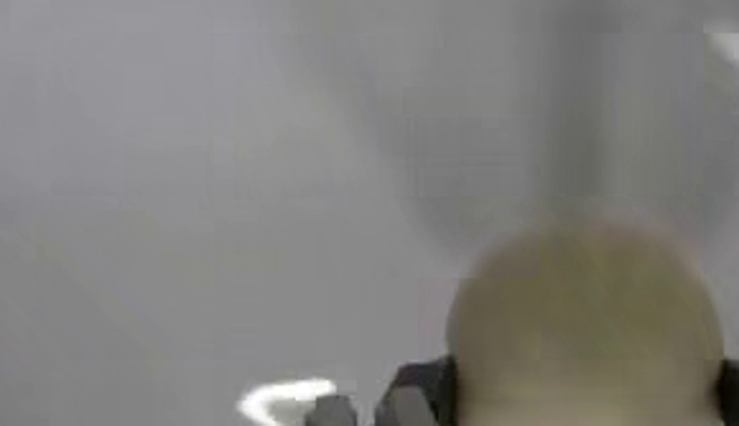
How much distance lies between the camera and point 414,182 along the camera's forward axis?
0.320 metres

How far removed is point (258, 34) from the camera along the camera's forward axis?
1.054ft

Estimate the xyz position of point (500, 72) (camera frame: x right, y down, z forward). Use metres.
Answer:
(0.050, -0.053, 0.315)

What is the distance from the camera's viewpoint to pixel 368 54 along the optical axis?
1.047ft

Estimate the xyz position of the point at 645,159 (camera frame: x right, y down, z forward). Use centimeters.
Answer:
(10.7, -2.0, 31.0)

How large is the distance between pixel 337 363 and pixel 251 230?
0.194 feet

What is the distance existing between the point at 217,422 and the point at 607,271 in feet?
0.568

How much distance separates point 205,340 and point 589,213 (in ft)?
0.496

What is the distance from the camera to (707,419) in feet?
0.684

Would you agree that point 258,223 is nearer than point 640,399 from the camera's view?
No

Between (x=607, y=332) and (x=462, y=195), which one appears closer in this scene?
(x=607, y=332)

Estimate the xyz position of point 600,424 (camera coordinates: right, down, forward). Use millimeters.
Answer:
(58, 54, 207)

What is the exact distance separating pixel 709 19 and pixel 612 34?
3.8 centimetres

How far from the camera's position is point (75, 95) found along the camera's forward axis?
1.057 ft

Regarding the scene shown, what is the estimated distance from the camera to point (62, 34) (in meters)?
0.317

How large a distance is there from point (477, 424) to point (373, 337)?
0.361 ft

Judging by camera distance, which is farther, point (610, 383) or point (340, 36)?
point (340, 36)

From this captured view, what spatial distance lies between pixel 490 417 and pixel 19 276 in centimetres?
19.1

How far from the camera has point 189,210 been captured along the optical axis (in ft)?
1.076

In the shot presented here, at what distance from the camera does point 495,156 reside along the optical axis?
317 millimetres

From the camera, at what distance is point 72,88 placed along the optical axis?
321 millimetres
